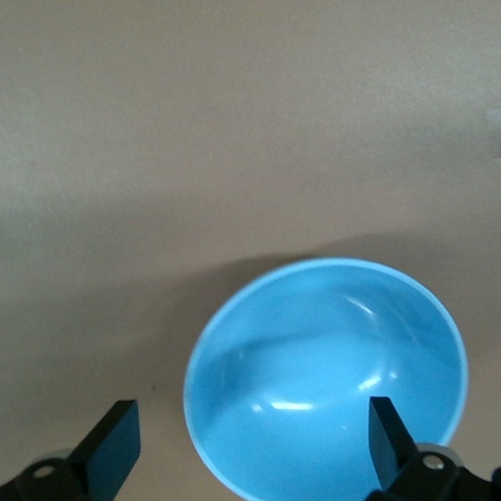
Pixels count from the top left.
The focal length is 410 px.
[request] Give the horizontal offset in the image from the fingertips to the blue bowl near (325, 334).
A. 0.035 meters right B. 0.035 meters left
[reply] A.
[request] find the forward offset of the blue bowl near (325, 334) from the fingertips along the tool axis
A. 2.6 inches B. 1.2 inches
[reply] A.
